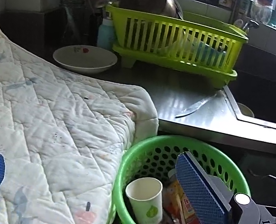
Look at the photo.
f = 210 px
(1) Pixel x=146, y=149 farther than the round green basket at x=122, y=171 by in centimetres? Number only.
Solution: 7.5
(2) The white paper cup at x=145, y=200 farther than pixel x=51, y=195 by in centimetres? Number only.
Solution: 11.2
(3) Pixel x=5, y=110 farther than pixel x=65, y=212 by in centimetres? Number only.
Solution: 11.7
(4) Pixel x=238, y=1 farther than pixel x=204, y=59 by in centimetres? Number only.
Solution: 18.1
